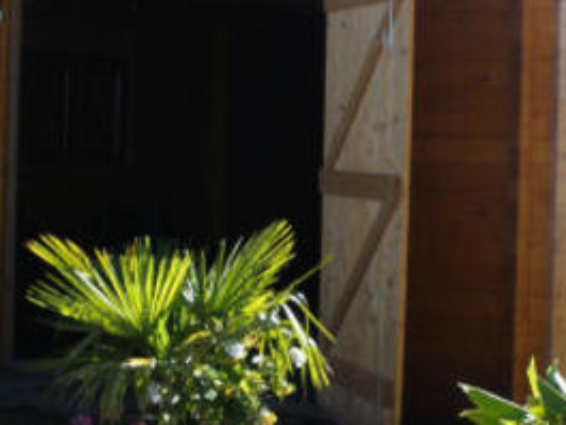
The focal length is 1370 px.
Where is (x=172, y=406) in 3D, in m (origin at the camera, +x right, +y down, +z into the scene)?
(-0.37, 0.65, 4.62)

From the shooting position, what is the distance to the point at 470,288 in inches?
302

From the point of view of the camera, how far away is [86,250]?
445 inches

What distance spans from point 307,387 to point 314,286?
323cm

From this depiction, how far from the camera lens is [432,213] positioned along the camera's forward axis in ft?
25.5

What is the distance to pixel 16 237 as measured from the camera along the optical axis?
32.9ft

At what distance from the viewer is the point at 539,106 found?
720 cm

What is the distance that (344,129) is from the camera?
7224 mm

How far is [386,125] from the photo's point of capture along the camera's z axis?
22.0 feet

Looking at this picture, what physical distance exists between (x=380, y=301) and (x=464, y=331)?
107 cm

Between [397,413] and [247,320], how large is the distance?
2158mm

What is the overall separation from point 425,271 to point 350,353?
86 centimetres

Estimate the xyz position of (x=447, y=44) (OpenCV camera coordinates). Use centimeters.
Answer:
(93, -96, 773)

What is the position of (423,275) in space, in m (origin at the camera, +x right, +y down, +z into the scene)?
(0.80, 0.36, 7.79)

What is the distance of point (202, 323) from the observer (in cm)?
475

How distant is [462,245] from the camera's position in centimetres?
770

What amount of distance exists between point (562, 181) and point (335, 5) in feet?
5.04
